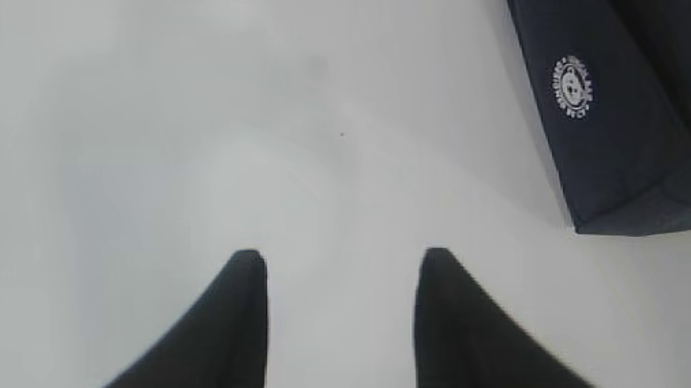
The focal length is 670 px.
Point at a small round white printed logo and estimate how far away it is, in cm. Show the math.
Location: (570, 81)
Opposite edges: (564, 58), (581, 117)
Size in the image = sqrt((581 - 564)**2 + (117 - 58)**2) = 61 px
Real size ~ 3.3 cm
Distance = focal length * real size / size in the image = 670 * 3.3 / 61 = 36.2 cm
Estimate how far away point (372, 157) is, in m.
0.42
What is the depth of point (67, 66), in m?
0.47
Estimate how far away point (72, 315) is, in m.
0.40
